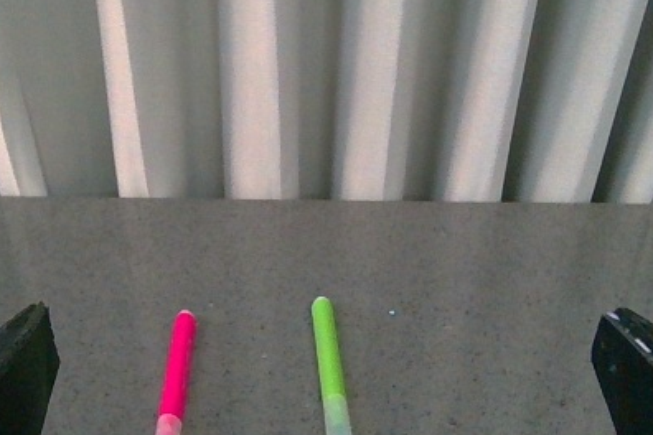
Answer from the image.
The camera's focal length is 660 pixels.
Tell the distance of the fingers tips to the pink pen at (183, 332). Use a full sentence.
The pink pen is located 39.0 centimetres from the end effector's fingertips.
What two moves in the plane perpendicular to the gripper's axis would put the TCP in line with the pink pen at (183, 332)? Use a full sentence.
The alignment correction needed for the pink pen at (183, 332) in gripper coordinates is 6.4 centimetres left and 26.4 centimetres down.
